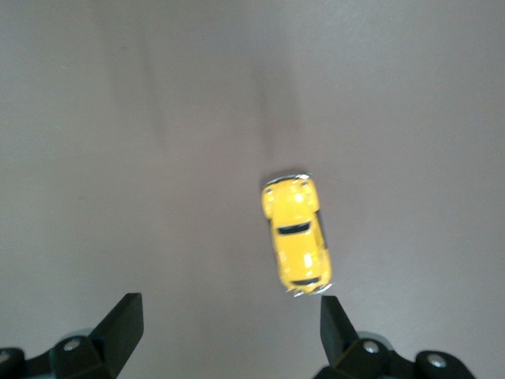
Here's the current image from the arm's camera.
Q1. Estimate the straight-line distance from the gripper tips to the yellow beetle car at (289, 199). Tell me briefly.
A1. The gap is 111 millimeters.

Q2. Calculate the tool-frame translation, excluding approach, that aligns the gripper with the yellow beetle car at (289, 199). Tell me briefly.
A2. Go 41 millimeters right and 42 millimeters up.

